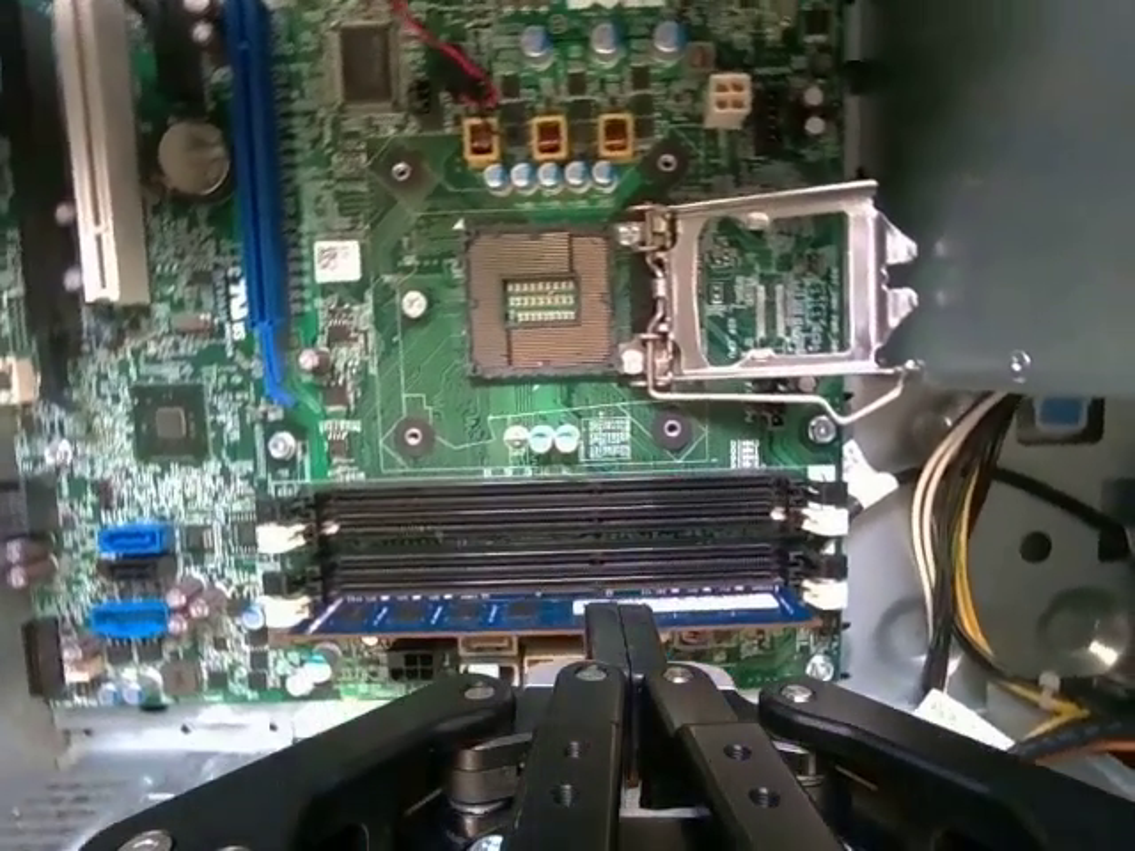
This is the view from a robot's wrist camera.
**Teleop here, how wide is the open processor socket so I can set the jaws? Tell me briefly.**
3.9 cm wide.

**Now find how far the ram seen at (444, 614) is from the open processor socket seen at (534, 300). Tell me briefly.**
roughly 9.0 cm

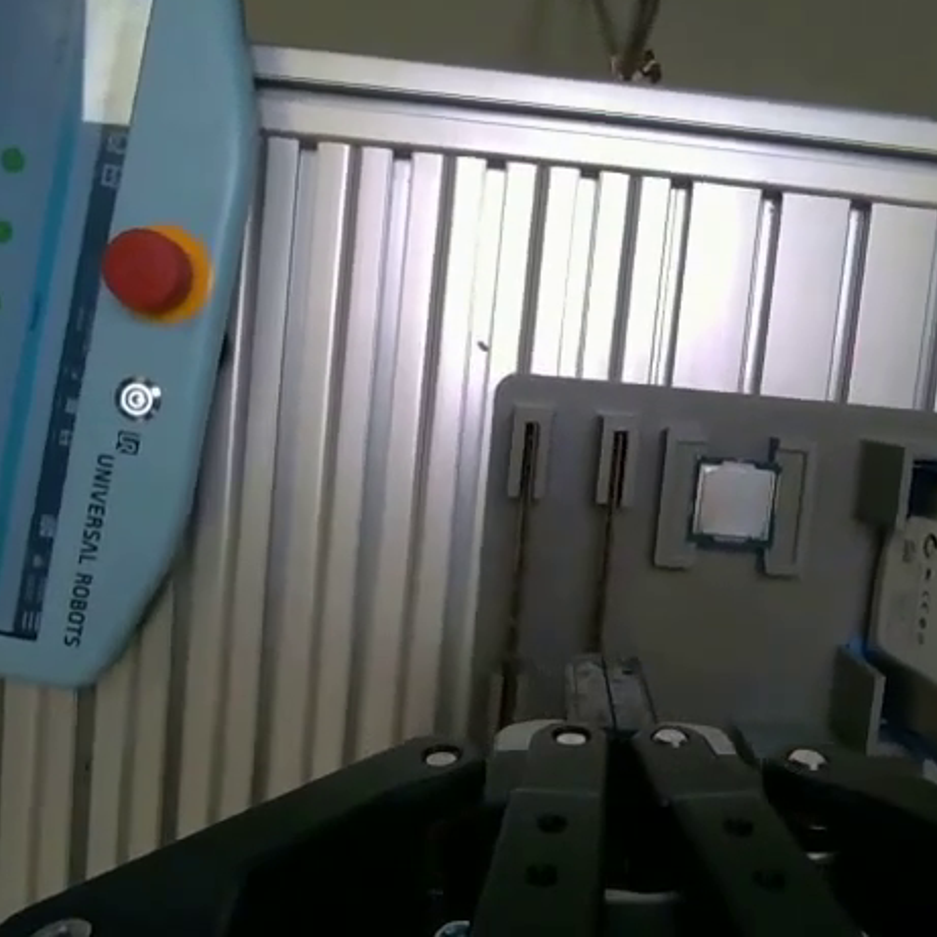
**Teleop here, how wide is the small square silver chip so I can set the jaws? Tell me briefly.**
3.3 cm wide.

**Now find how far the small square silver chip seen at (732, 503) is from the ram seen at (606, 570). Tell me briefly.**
roughly 6.0 cm

